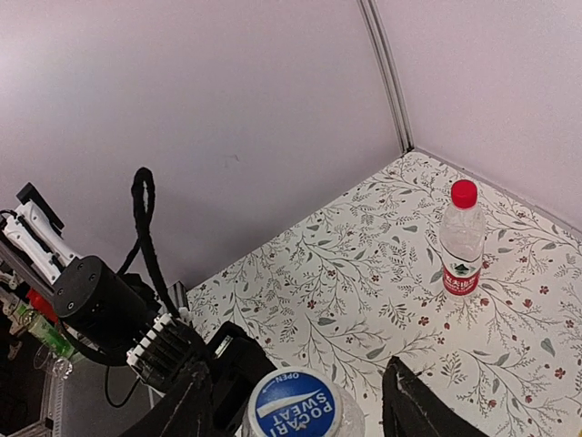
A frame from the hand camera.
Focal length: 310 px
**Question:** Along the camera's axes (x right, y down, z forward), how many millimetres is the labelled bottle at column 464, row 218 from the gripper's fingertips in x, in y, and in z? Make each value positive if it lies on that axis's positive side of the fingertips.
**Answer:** 201, -51, 234

